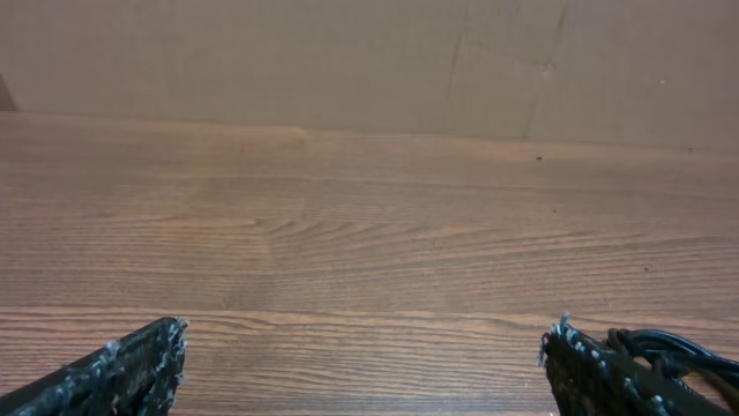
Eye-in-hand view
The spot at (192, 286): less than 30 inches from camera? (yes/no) Yes
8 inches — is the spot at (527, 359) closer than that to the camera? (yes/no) No
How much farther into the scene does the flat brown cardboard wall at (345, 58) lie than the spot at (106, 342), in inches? 11.3 inches
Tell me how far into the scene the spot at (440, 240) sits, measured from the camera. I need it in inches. 15.4 inches
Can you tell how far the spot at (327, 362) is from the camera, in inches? 10.5 inches
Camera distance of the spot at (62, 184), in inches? 16.5 inches
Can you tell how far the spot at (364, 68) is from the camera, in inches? 22.1 inches
